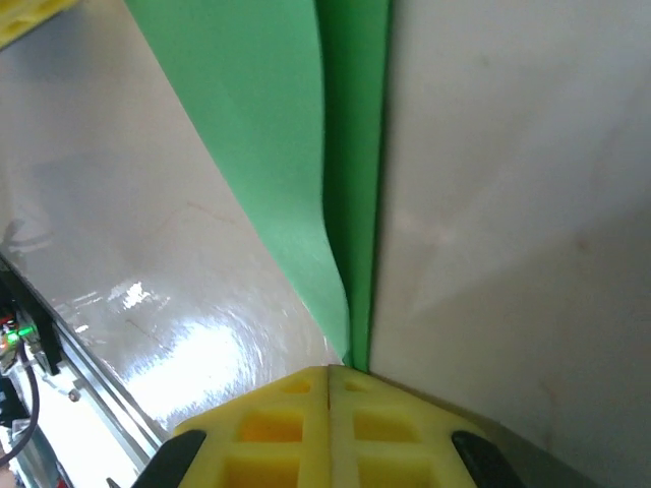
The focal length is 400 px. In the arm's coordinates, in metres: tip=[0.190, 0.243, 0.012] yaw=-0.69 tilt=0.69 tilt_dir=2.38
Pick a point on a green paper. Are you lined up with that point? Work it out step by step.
Green paper: at (240, 60)
Going straight down, the gripper lands at: (335, 381)
Error right in the picture ≈ -0.021 m
Error up in the picture ≈ 0.069 m
Picture right, in the arm's axes = (cos(yaw), sin(yaw)) = (cos(-0.69), sin(-0.69)) = (0.771, -0.637)
Picture up, in the arm's axes = (-sin(yaw), cos(yaw)) = (0.637, 0.771)
Move = error right × picture right + error up × picture up = -0.021 × (0.771, -0.637) + 0.069 × (0.637, 0.771) = (0.028, 0.067) m
Target = tip + move = (0.190, 0.243) + (0.028, 0.067) = (0.218, 0.310) m
Length of the move = √(0.028² + 0.067²) = 0.073 m
Lined up (within 0.02 m)? 0.073 ≥ 0.02, so no
